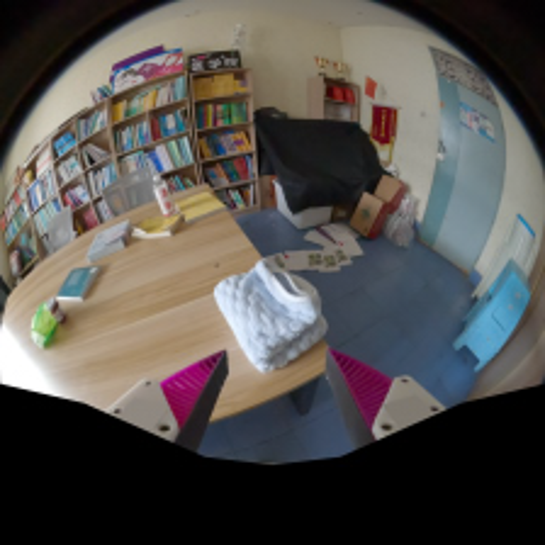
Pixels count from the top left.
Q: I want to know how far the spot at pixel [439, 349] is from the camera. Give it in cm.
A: Depth: 98.4 cm.
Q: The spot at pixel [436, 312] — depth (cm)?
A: Its depth is about 118.9 cm.
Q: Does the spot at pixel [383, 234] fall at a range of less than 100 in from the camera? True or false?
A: True.
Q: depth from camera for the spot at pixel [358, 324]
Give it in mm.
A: 1208 mm from the camera.
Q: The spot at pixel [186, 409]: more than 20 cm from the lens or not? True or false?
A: False.
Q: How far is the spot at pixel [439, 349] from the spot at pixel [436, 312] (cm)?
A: Just about 31.3 cm.
